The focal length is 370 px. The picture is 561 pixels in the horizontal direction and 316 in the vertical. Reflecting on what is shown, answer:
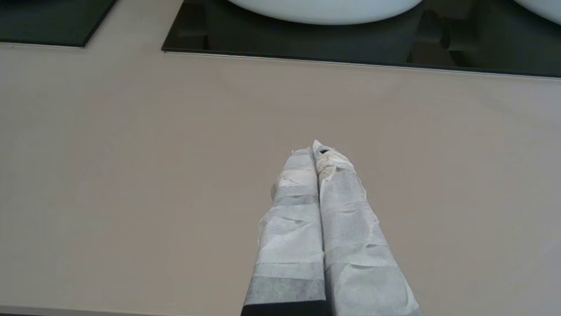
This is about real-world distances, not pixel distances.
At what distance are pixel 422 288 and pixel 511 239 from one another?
8.0 centimetres

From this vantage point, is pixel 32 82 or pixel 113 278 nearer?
pixel 113 278

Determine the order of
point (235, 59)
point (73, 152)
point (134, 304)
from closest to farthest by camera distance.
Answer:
point (134, 304), point (73, 152), point (235, 59)

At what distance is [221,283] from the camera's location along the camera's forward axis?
23.0 centimetres

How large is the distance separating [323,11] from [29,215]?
32.9 centimetres

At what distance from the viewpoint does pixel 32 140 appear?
30.6 cm

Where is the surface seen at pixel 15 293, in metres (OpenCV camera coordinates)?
(-0.165, 0.085, 0.226)

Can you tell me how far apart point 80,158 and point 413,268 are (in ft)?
0.86

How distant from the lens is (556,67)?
1.241ft

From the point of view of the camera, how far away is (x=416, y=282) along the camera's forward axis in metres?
0.23

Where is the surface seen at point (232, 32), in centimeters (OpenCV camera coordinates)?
(-5.1, -13.4, 40.4)

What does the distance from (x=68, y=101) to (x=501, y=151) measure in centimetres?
38.1

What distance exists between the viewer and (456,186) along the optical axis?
28.1 cm

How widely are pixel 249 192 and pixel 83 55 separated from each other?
24.3 cm

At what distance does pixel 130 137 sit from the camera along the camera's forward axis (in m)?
0.31

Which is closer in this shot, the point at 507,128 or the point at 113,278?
the point at 113,278

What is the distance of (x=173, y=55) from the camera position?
380 mm

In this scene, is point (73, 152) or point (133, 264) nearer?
point (133, 264)

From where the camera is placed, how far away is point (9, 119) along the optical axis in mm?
321

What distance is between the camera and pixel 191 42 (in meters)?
0.39

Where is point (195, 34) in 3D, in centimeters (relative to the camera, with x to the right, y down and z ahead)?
(-9.1, -13.2, 40.1)

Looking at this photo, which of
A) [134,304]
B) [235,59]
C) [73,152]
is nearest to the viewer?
[134,304]

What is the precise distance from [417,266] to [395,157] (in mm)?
94
